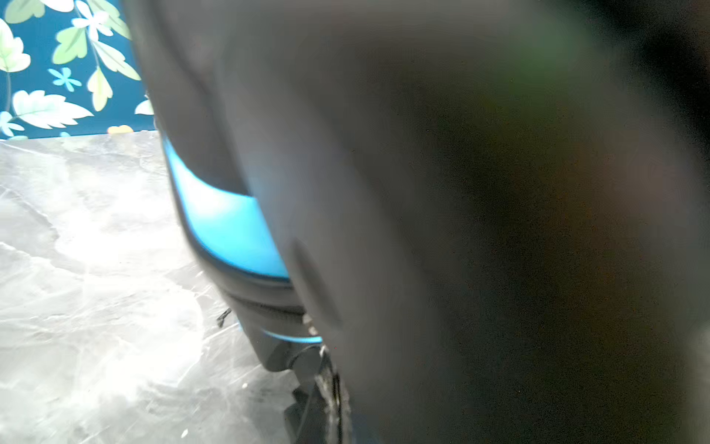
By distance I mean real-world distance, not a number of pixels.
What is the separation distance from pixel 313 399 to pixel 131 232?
28.3 cm

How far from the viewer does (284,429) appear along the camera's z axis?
16.4cm

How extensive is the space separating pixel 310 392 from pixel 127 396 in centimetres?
17.5

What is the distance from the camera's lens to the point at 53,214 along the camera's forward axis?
0.257m

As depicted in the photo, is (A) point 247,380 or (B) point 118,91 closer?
(A) point 247,380

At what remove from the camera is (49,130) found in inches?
14.53

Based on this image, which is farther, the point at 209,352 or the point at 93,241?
the point at 93,241

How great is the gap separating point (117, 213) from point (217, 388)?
0.219 meters

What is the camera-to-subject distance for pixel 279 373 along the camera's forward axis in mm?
187

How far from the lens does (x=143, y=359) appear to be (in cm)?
18.2

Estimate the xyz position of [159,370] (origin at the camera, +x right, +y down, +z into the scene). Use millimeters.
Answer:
(-131, 99, 179)

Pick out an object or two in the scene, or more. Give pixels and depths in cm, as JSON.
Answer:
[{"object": "wallpaper", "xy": [57, 77], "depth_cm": 34.1}, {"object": "tabletop", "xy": [95, 288], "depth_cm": 21.2}]

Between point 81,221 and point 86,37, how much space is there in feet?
0.832

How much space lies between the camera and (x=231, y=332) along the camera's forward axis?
0.203 metres

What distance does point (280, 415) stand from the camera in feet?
0.561

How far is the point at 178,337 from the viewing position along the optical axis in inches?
7.69

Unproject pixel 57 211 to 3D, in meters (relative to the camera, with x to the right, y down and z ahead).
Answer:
(-0.300, -0.014, 0.262)

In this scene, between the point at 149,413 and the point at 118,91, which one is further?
the point at 118,91
